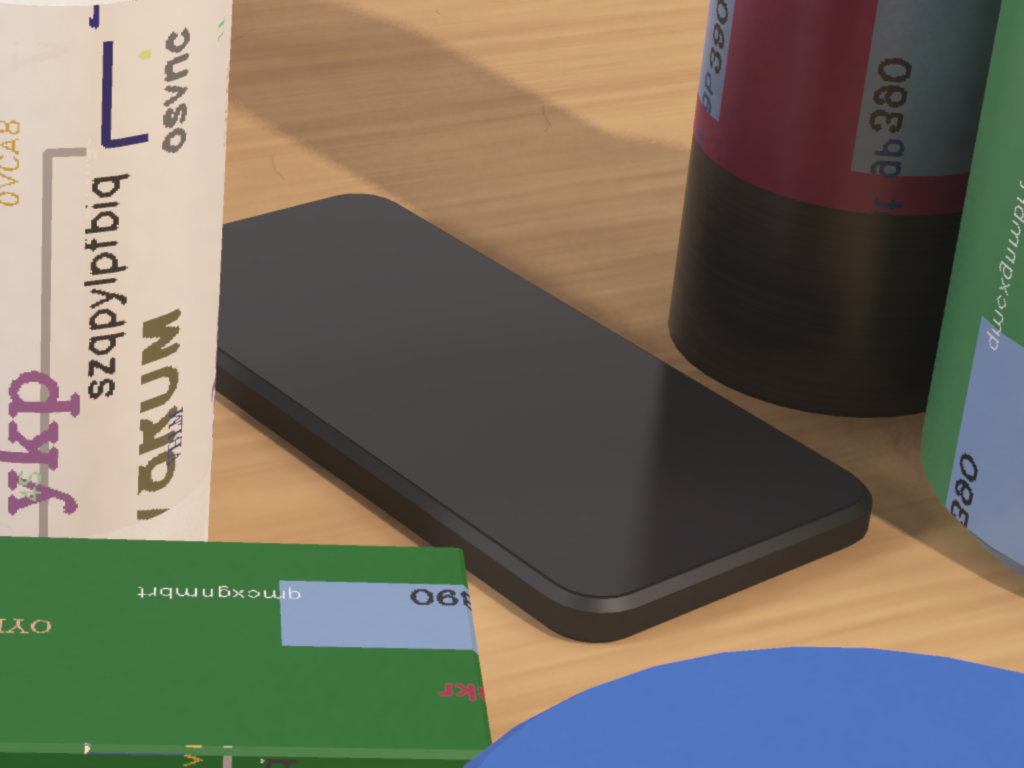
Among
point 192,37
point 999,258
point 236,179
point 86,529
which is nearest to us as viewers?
point 192,37

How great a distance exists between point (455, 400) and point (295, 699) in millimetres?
144

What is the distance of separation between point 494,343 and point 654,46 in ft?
0.591

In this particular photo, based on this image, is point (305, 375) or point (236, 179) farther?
point (236, 179)

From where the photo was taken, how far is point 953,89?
1.508 ft

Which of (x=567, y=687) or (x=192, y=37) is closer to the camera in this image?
(x=192, y=37)

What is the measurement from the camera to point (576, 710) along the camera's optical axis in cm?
20.9

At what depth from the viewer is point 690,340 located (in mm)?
499

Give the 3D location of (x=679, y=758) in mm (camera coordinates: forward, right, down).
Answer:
(205, 13, 28)

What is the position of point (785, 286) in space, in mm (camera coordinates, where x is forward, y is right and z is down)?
(479, 48, -17)

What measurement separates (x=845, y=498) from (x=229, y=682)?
0.492 ft

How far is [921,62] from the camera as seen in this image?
45.6 centimetres

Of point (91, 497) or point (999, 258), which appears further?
point (999, 258)

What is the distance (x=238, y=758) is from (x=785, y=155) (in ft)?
0.631

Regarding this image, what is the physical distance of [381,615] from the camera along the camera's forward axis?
34.1cm

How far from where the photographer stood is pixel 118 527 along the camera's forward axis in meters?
0.403

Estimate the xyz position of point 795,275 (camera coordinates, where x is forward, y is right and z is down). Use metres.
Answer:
(0.477, 0.050, -0.019)

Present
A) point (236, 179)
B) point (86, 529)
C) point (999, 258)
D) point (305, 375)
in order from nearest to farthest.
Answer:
point (86, 529) → point (999, 258) → point (305, 375) → point (236, 179)

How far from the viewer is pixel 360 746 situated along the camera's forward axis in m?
0.316

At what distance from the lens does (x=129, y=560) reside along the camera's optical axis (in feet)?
1.138

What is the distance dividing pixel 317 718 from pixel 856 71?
18.4cm

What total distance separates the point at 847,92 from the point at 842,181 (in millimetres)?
16

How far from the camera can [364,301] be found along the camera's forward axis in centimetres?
49.3
